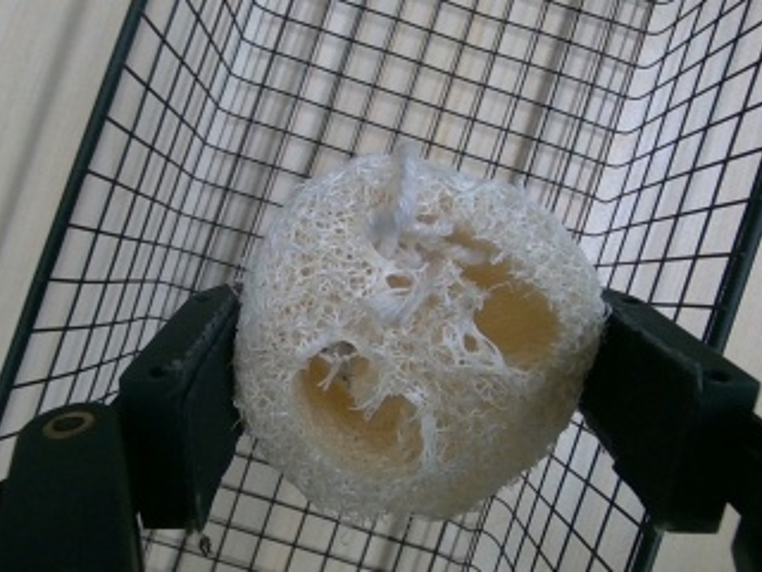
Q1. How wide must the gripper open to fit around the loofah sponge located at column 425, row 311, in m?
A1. 0.057 m

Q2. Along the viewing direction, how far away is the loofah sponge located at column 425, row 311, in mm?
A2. 78 mm

